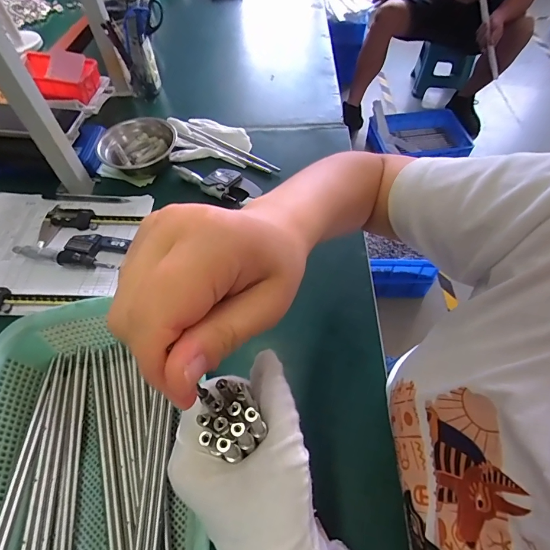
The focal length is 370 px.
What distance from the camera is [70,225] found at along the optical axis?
21.48 inches

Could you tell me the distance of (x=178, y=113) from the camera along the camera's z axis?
78.3 centimetres

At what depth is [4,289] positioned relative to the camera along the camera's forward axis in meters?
0.49

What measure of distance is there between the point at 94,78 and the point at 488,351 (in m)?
0.81

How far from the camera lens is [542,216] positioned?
0.21m

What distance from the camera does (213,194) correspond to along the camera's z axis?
0.57m

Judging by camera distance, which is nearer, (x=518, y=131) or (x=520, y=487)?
(x=520, y=487)

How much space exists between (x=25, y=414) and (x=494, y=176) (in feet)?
1.60

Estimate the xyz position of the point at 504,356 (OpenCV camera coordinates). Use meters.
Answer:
(0.139, 0.050, 0.223)

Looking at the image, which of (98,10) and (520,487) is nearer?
(520,487)

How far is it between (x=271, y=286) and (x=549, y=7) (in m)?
2.42

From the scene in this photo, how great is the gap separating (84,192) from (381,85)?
5.401ft

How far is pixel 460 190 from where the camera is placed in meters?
0.26

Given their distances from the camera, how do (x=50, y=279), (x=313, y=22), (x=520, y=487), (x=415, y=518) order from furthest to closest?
(x=313, y=22) → (x=50, y=279) → (x=415, y=518) → (x=520, y=487)

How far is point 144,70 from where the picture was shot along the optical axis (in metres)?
0.71

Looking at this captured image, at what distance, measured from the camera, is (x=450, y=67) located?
5.919 feet

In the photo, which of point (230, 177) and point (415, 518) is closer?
point (415, 518)

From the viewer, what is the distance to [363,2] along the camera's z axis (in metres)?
1.58

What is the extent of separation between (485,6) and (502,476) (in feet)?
5.46

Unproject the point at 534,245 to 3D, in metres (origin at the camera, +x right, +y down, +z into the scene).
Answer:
(0.154, -0.018, 0.217)

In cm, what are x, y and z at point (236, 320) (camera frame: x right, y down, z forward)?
(-1.5, 1.8, 14.2)

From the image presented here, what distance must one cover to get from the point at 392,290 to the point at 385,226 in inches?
34.75

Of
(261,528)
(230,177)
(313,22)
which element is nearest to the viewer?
(261,528)
